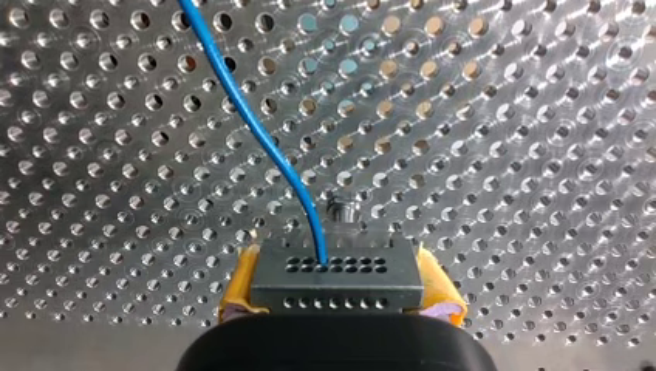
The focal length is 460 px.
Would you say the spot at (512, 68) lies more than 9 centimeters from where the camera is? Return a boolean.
true

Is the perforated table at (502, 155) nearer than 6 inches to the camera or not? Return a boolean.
false

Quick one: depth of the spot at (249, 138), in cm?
25.1 centimeters

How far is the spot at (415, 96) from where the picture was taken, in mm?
236 millimeters

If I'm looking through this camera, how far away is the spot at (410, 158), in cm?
25.2 centimeters

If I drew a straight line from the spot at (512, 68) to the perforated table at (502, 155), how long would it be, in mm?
45 millimeters

